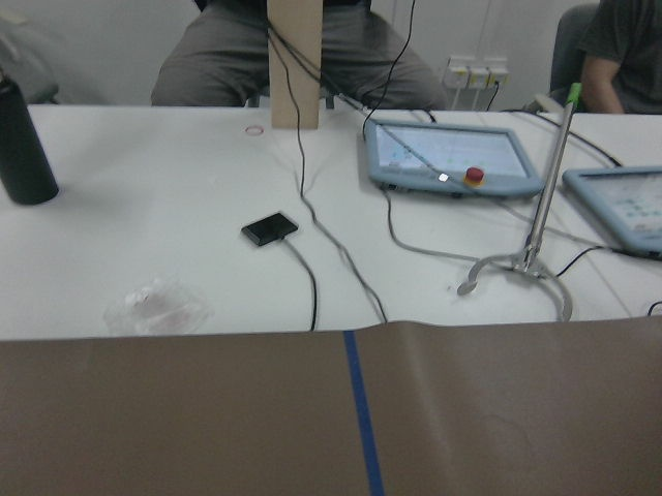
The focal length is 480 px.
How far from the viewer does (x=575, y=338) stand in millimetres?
485

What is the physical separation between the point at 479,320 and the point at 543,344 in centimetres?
6.5

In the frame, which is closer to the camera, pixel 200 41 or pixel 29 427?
pixel 29 427

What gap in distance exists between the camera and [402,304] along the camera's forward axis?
51.9 centimetres

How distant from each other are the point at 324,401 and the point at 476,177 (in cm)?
41.5

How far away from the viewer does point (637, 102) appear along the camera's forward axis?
4.319 feet

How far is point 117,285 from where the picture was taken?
1.686 ft

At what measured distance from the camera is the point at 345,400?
40.6cm

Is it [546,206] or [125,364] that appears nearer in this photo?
[125,364]

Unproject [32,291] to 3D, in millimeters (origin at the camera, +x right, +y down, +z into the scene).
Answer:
(-312, 44, 501)

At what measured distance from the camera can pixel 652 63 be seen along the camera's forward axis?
1252 millimetres

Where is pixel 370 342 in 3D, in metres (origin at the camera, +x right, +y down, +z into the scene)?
(0.038, 0.089, 0.462)

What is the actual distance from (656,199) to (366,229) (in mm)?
441

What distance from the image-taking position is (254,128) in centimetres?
82.5

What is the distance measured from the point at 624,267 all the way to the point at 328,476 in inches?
18.01

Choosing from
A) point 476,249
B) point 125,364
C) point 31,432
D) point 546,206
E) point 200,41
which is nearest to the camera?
point 31,432

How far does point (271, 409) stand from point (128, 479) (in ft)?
0.373

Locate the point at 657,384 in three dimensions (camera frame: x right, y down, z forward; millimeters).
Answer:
(302, 125, 442)

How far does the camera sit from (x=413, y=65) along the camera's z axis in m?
1.034

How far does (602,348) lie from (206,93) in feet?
2.956

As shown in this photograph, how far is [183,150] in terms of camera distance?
75.4cm

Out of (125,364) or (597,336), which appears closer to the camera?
(125,364)

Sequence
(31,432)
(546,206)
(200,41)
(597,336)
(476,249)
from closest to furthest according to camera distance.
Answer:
(31,432)
(597,336)
(476,249)
(546,206)
(200,41)
